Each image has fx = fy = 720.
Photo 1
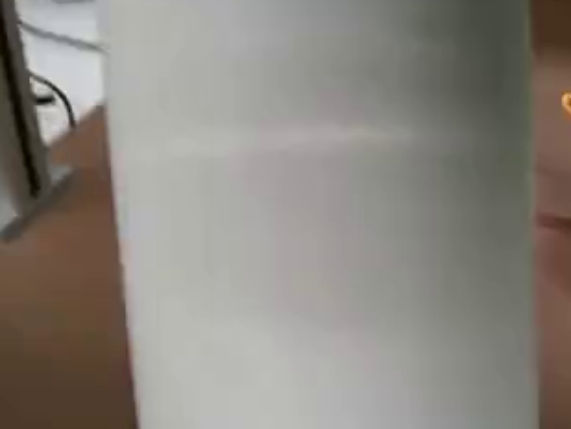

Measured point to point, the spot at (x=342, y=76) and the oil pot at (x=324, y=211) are 15 millimeters apart.
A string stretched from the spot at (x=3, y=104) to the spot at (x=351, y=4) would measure 394 millimeters.
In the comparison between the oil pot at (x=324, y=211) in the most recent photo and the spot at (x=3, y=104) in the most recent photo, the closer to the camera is the oil pot at (x=324, y=211) in the most recent photo.
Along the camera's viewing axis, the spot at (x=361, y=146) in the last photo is 81 millimeters out.
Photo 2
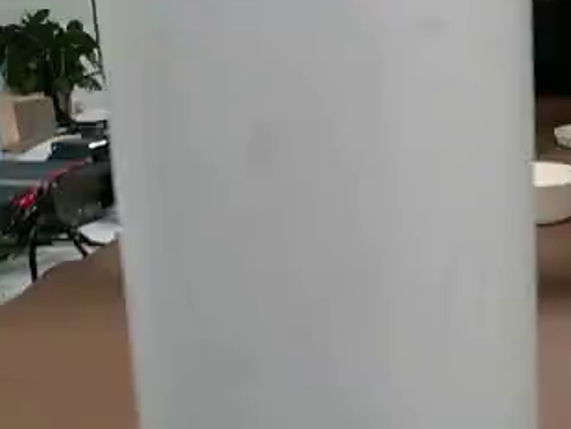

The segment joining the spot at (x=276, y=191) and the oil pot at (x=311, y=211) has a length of 4 millimeters.
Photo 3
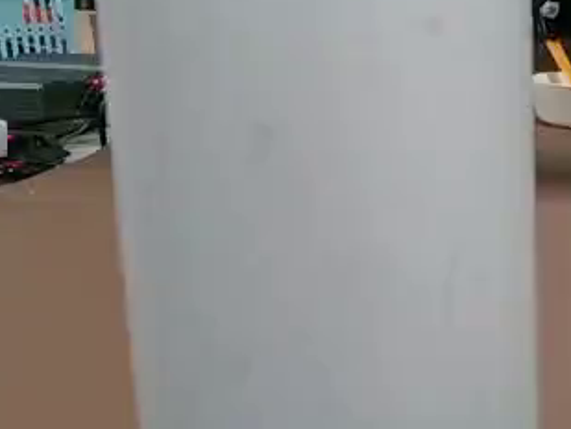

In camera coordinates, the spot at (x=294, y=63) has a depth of 77 millimeters.
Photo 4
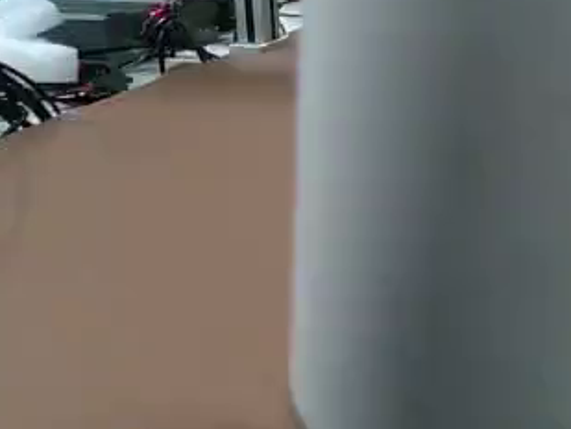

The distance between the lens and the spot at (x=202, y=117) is 607 millimeters.
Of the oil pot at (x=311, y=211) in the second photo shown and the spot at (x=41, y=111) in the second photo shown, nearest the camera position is the oil pot at (x=311, y=211) in the second photo shown.
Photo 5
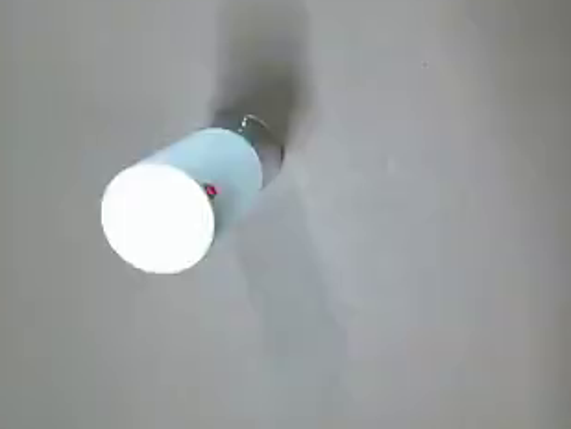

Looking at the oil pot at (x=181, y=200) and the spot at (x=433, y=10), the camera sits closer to the oil pot at (x=181, y=200).
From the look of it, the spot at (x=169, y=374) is 614 millimeters from the camera.
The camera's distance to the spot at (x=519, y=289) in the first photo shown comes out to 95 millimeters.
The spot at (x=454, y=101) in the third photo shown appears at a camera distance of 81 millimeters.
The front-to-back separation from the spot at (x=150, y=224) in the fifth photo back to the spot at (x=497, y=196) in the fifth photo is 143 millimeters.
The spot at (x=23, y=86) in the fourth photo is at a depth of 614 millimeters.
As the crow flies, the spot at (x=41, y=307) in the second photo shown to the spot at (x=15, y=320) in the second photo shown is 26 millimeters.
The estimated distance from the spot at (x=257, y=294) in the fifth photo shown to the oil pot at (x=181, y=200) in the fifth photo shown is 219 millimeters.
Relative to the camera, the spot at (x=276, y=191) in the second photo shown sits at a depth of 80 millimeters.
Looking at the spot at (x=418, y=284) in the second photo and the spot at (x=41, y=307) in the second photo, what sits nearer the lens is the spot at (x=418, y=284) in the second photo.
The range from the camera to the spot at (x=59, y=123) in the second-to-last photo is 617 millimeters.
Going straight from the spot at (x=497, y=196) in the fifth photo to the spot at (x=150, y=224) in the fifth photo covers 268 millimeters.
